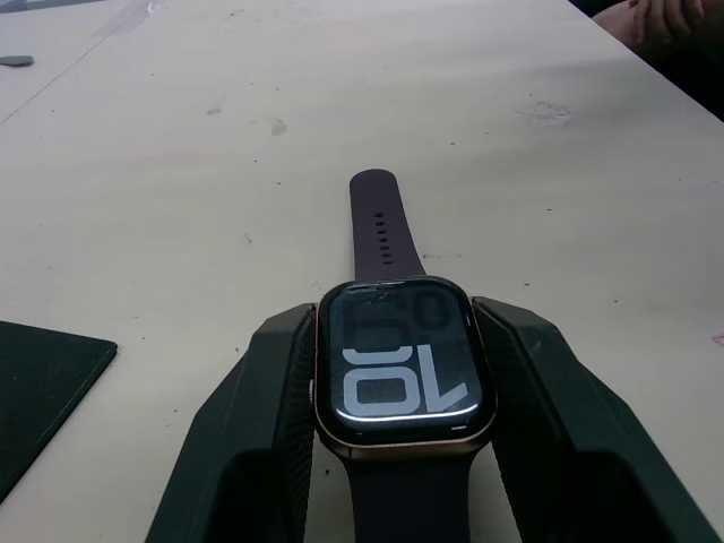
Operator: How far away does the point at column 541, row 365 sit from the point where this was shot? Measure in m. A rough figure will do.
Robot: 0.07
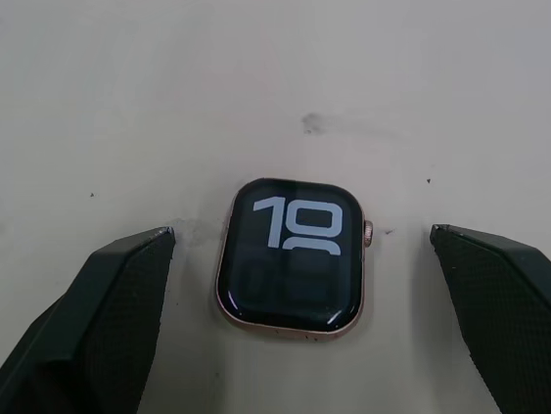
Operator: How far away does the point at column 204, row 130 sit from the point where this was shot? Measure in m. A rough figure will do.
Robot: 0.12
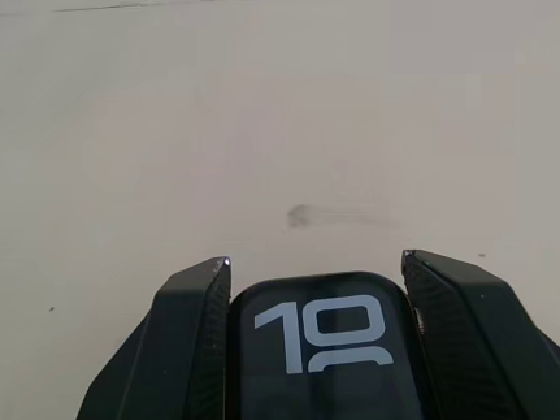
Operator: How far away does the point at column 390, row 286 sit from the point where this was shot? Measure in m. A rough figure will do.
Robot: 0.10
